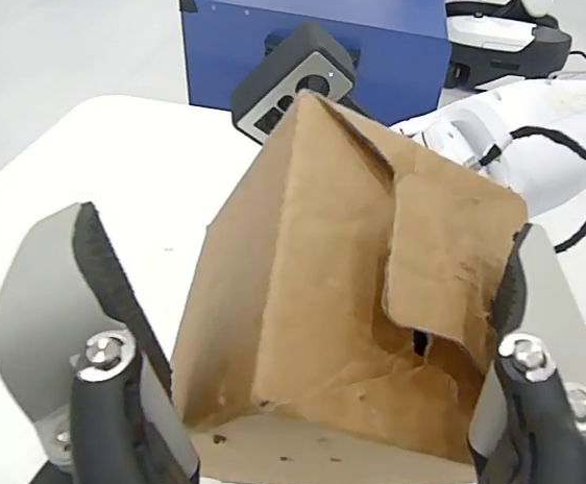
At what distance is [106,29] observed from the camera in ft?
8.858

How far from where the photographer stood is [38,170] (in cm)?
61.6

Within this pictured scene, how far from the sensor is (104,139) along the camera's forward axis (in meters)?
0.672

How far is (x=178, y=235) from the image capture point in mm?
543

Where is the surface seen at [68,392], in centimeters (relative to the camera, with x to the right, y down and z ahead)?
(-3.7, 2.5, 8.7)

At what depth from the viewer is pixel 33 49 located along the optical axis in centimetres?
246.0

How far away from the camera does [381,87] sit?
0.742 metres

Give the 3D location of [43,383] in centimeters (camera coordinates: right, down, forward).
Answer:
(-4.1, 2.3, 8.6)

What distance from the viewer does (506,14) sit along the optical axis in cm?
234.6

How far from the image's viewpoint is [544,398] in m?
0.080

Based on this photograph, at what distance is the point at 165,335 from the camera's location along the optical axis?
444 mm

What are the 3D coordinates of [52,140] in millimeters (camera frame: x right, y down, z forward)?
(-305, -130, 663)

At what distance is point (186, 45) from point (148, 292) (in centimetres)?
46.4
